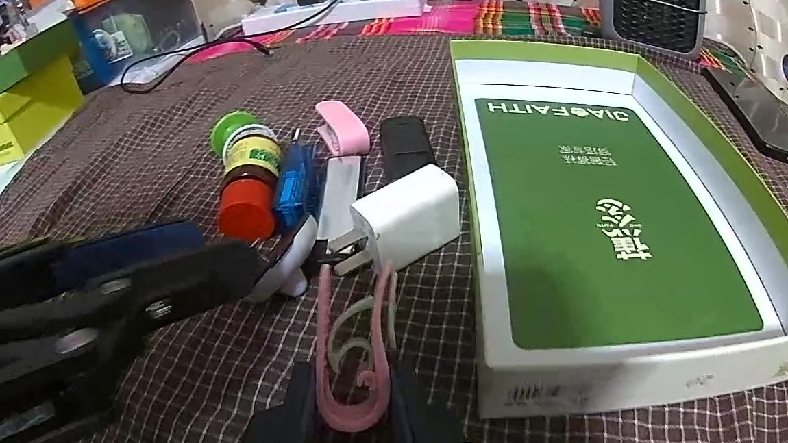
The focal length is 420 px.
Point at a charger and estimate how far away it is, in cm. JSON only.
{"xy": [413, 216], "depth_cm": 15.5}
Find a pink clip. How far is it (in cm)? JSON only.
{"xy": [345, 132], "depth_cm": 22.2}
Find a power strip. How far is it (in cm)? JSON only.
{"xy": [398, 3], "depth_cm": 44.6}
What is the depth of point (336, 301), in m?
0.160
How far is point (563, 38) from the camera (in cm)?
33.7
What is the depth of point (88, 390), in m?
0.066
